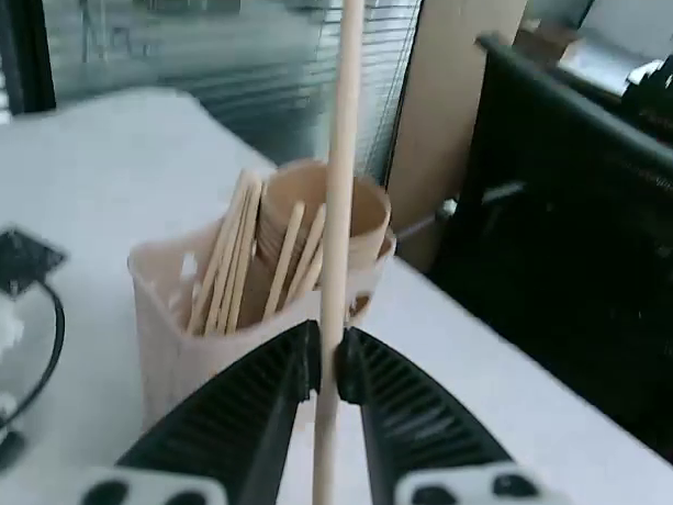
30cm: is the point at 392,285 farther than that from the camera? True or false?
True
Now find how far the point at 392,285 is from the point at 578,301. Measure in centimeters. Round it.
Looks like 33cm.
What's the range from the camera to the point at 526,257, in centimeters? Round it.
About 75cm.
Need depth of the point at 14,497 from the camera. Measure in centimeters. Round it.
It's 31cm away.
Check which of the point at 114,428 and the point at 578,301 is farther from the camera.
The point at 578,301, by depth.
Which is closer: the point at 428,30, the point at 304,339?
Closer: the point at 304,339
